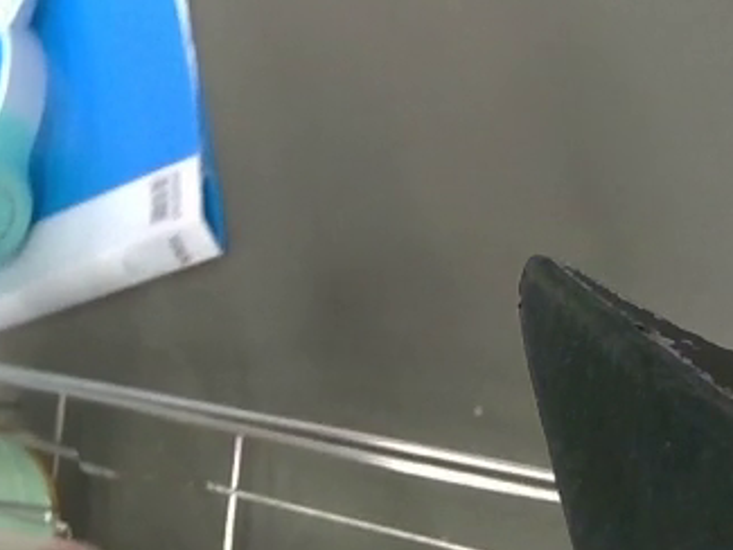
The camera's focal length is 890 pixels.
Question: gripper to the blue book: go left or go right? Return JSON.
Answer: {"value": "left"}

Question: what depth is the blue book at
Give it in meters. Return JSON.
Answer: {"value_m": 0.463}

